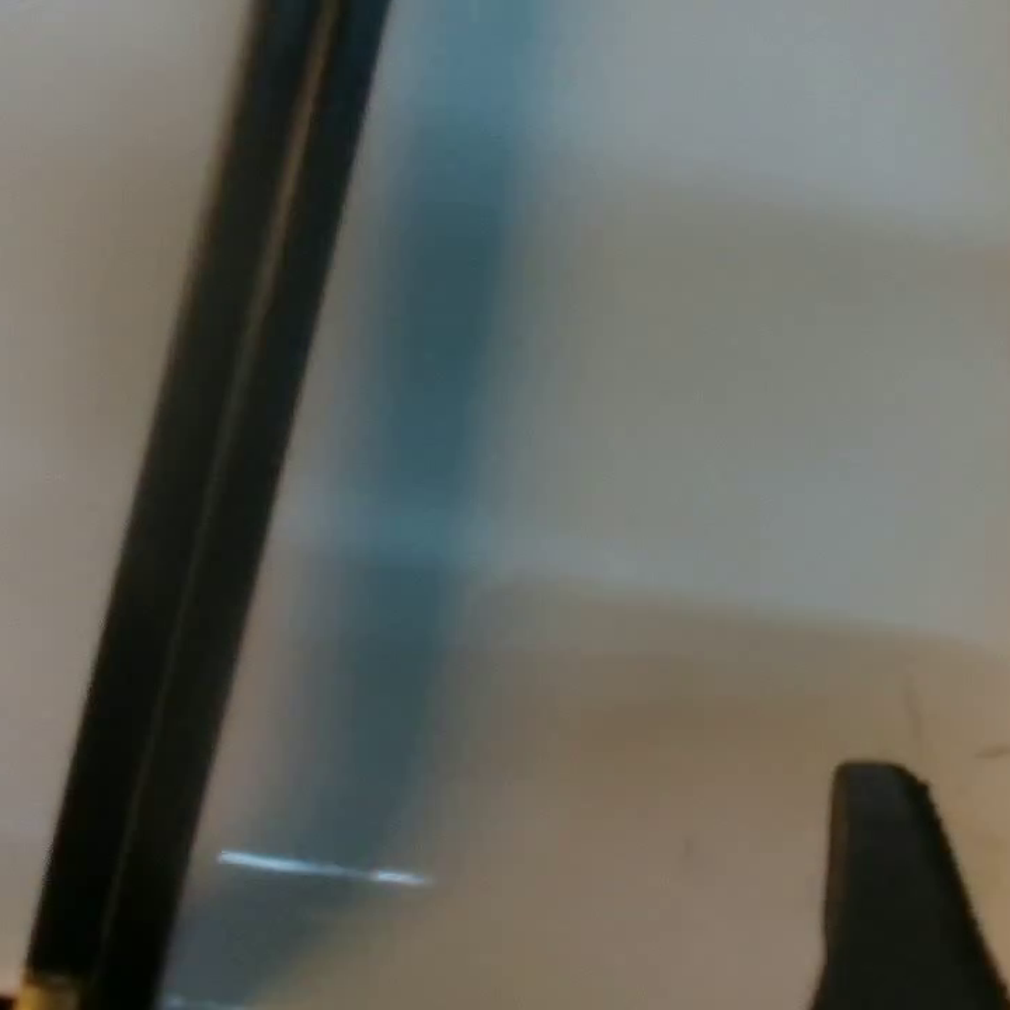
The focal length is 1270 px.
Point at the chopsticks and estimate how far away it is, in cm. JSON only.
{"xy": [192, 561], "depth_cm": 13.9}
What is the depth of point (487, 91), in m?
0.124
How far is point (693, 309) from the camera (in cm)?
13.2
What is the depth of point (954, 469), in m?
0.140
